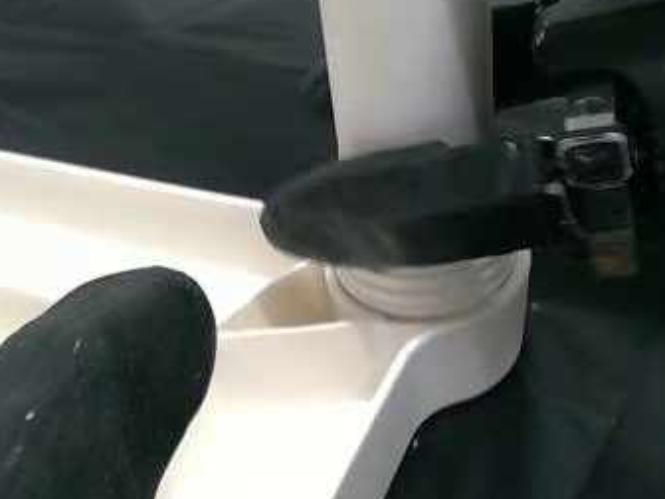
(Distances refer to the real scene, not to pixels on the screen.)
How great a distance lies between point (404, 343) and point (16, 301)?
0.373ft

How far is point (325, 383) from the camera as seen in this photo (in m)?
0.198

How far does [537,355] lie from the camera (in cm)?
21.6

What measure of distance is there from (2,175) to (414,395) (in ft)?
0.501

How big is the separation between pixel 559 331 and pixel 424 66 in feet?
0.306

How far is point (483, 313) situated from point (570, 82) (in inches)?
2.25

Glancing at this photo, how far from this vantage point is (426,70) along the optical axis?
16.7 cm

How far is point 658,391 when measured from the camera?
203 mm

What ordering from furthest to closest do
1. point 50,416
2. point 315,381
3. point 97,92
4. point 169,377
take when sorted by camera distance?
point 97,92
point 315,381
point 169,377
point 50,416

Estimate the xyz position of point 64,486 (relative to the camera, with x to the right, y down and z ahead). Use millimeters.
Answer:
(-21, 19, 65)

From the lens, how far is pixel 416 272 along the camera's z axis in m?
0.178

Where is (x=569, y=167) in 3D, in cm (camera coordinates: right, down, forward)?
(4.3, -1.5, 14.6)

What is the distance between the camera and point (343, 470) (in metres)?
0.163

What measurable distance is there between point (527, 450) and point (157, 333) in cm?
13.3

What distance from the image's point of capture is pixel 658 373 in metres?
0.206

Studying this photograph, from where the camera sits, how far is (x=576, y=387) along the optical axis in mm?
207

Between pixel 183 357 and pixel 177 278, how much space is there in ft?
0.035

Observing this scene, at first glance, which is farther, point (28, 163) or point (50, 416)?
point (28, 163)

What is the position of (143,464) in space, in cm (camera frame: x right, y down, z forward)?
(-1.8, 2.1, 8.0)

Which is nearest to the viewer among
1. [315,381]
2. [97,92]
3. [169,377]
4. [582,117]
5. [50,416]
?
[50,416]

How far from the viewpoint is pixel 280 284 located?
0.205 m

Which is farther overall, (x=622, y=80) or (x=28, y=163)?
(x=28, y=163)

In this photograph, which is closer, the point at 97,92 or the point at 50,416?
the point at 50,416
